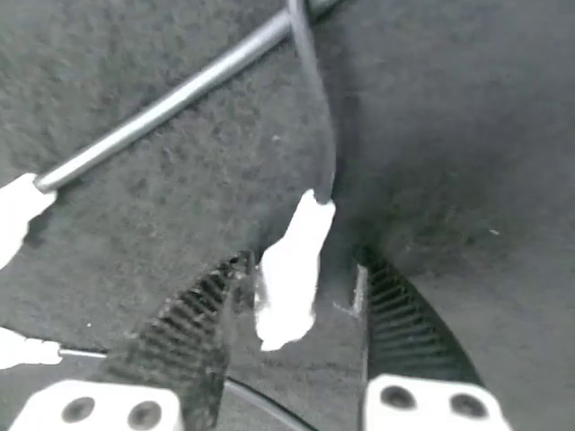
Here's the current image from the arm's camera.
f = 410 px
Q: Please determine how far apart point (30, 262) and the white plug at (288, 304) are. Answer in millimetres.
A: roughly 90 millimeters
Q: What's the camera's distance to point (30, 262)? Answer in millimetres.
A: Somewhere near 139 millimeters.
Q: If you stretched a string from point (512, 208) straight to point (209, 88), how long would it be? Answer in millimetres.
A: Looks like 80 millimeters.
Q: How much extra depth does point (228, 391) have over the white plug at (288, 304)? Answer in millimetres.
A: 58 millimeters behind.
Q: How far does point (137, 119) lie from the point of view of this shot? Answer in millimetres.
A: Looks like 98 millimeters.
